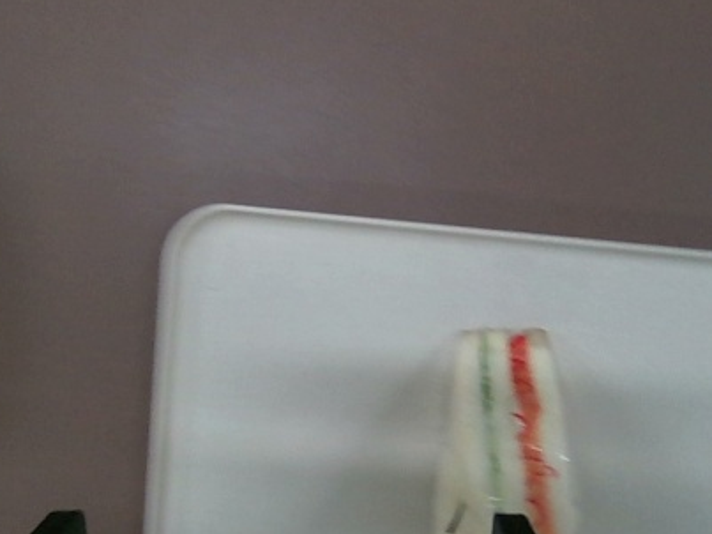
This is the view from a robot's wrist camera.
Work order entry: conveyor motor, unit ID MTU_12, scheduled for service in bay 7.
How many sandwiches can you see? I can see one sandwich.
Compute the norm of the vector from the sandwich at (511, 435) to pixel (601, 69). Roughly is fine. 8 in
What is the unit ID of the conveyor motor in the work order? The conveyor motor's unit ID is MTU_12.
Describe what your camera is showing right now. I see a pale, shallow tray with rounded corners on a plain brownish surface. A wrapped sandwich with white bread and green and red-orange filling layers sits in it, partly cut off by the bottom of the view. Two dark tips, probably my gripper's, show at the bottom edge.
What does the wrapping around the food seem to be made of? It seems to be made of clear plastic.
